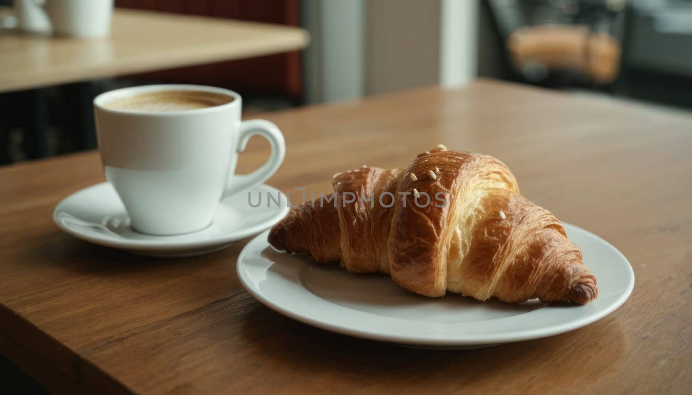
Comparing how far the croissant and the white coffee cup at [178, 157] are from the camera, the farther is the white coffee cup.
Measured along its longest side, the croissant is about 15.5 cm.
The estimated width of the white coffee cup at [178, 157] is 8.6 cm.
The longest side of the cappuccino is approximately 8.0 cm.
